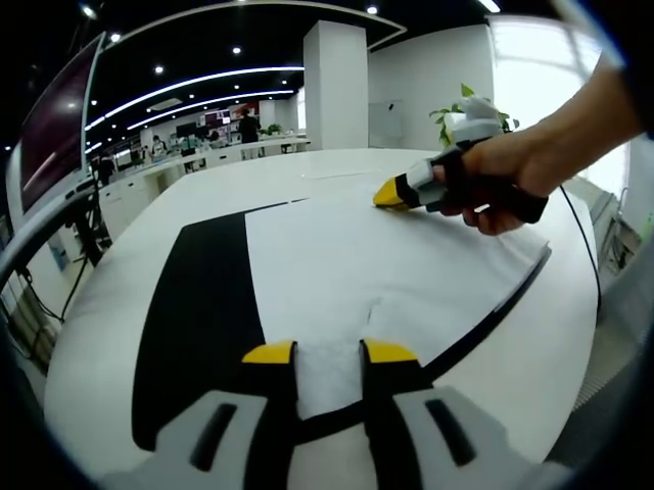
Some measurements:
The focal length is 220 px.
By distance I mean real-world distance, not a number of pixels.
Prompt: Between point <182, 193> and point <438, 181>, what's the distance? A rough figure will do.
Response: approx. 0.62 m

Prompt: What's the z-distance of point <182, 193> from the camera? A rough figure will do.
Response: approx. 0.50 m

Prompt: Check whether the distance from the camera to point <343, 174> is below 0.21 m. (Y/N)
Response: N

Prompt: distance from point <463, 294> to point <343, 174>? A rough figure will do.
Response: approx. 0.45 m

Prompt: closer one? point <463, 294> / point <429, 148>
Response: point <463, 294>

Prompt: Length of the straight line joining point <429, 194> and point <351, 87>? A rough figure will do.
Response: approx. 3.00 m

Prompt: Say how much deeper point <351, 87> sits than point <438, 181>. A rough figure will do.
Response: approx. 2.16 m

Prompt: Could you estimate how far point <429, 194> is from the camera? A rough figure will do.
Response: approx. 0.21 m

